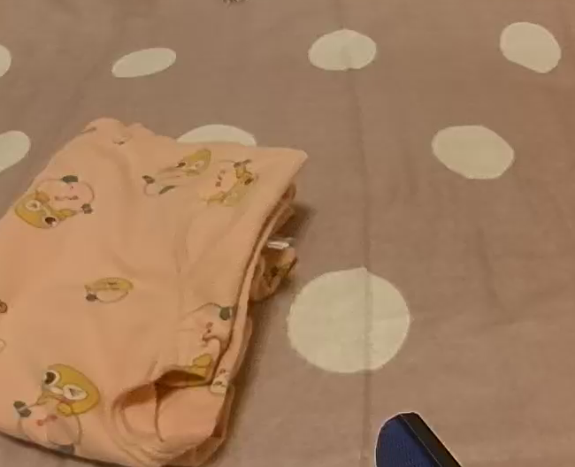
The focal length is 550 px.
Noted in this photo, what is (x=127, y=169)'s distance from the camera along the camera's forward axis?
351 mm

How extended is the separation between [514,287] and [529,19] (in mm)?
368

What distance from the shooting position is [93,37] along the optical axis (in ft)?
1.88

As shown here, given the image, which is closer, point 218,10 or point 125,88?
point 125,88

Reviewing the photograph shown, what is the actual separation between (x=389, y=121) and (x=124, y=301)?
10.91 inches

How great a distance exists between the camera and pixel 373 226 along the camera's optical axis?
351 millimetres

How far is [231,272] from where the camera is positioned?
0.816 feet

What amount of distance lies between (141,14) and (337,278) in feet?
1.44

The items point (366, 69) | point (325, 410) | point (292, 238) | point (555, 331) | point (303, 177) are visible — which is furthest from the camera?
point (366, 69)

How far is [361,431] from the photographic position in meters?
0.24

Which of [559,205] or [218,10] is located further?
[218,10]

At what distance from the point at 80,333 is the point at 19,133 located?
0.30m

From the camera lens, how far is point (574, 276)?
0.31m

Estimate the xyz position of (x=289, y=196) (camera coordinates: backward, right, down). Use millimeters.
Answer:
(-316, 2, -21)

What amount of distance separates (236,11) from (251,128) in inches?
8.37

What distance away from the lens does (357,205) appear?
1.203 feet

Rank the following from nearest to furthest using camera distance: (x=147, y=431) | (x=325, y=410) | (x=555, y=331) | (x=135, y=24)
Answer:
(x=147, y=431)
(x=325, y=410)
(x=555, y=331)
(x=135, y=24)

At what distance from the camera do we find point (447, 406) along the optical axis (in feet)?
0.82

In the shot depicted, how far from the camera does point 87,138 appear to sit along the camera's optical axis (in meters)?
0.37

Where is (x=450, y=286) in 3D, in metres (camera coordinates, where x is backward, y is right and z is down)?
(-0.310, 0.096, 0.029)

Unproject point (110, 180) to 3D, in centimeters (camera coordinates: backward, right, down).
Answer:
(-33.9, -11.3, -3.5)

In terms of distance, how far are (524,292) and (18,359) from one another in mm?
284

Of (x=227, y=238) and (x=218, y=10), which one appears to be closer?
(x=227, y=238)
